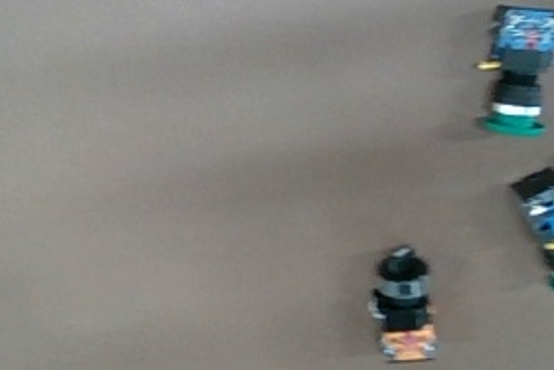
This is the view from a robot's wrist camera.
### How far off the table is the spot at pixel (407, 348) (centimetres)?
2.5

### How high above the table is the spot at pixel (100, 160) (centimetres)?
0.0

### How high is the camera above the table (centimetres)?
48.7

